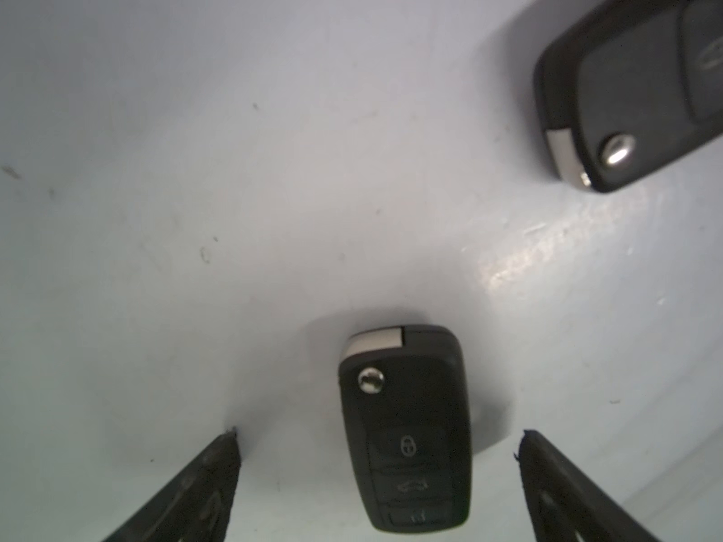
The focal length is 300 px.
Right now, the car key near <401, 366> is 1.5 inches from the gripper tips.
